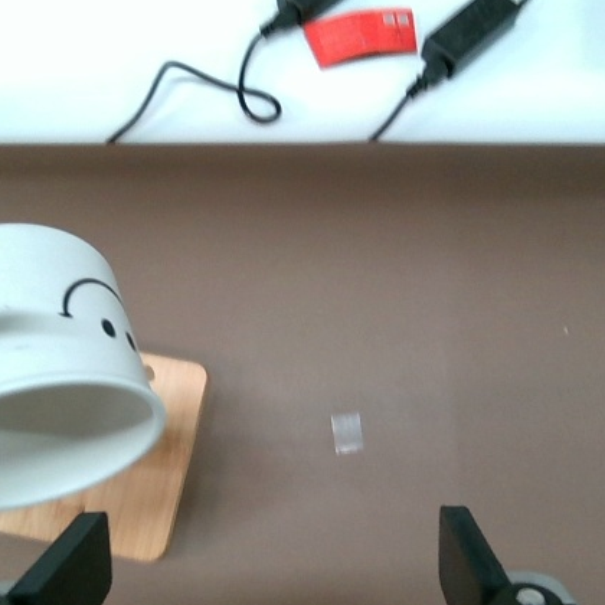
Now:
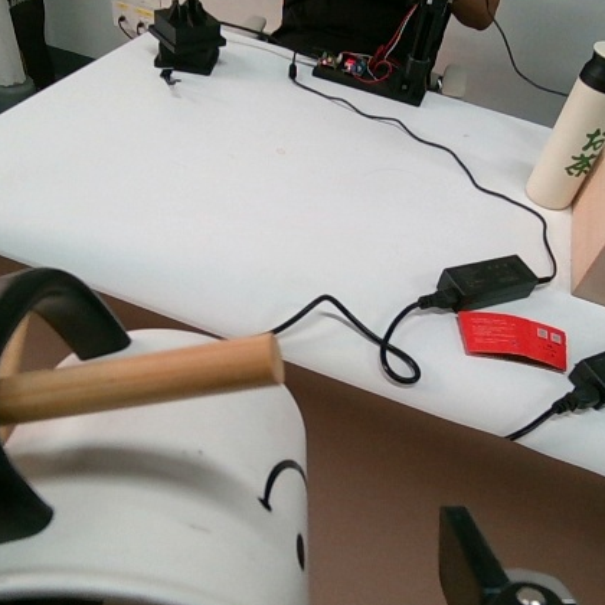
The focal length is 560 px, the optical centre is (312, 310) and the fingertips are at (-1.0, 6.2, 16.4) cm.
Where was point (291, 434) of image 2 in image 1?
[77, 262]
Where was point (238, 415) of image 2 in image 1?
[24, 270]
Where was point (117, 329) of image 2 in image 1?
out of view
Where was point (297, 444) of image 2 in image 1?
[86, 266]
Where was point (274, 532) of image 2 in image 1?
[79, 328]
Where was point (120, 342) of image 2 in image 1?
out of view
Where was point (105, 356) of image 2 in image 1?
out of view
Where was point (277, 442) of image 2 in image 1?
[64, 273]
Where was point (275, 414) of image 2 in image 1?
[56, 255]
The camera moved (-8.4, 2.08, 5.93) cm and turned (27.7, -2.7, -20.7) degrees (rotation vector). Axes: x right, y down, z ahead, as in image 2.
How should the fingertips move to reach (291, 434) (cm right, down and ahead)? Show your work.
Same point in image 1: (77, 262)
Lens distortion: small
Without the rotation = (77, 262) rotated by (-27.7, 2.7, 20.7) degrees = (81, 456)
Parallax in x = 81 - 291 = -210 px
Pixels from centre = 81 - 312 = -231 px
Depth = (focal length · move right - pixels from centre · move ahead) / parallax = (560 · (-8.4) - (-231) · 5.93) / (-210) = (-4704 - (-1369.83)) / (-210) = -3334.17 / (-210) = 15.9 cm
Right of the camera = (x - centre x) · depth / focal length = (291 - 312) · 15.9 / 560 = -0.6 cm
Down from the camera = (y - centre y) · depth / focal length = (434 - 310) · 15.9 / 560 = 3.5 cm
From the fingertips = (right, down, depth) - fingertips = (-0.6, 3.5, 15.9) - (-1.0, 6.2, 16.4) = (0.4, -2.7, -0.5) cm
If I closed now, would that point be between the fingertips? no
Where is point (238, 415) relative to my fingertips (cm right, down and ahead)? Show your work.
Same point in image 1: (24, 270)
Lens distortion: small
Without the rotation = (24, 270) rotated by (-27.7, 2.7, 20.7) degrees = (29, 444)
Parallax in x = 29 - 238 = -209 px
Pixels from centre = 29 - 312 = -283 px
Depth = (focal length · move right - pixels from centre · move ahead) / parallax = (560 · (-8.4) - (-283) · 5.93) / (-209) = (-4704 - (-1678.19)) / (-209) = -3025.81 / (-209) = 14.5 cm
Right of the camera = (x - centre x) · depth / focal length = (238 - 312) · 14.5 / 560 = -1.9 cm
Down from the camera = (y - centre y) · depth / focal length = (415 - 310) · 14.5 / 560 = 2.7 cm
From the fingertips = (right, down, depth) - fingertips = (-1.9, 2.7, 14.5) - (-1.0, 6.2, 16.4) = (-0.9, -3.5, -1.9) cm
If I closed now, would that point be between the fingertips? no
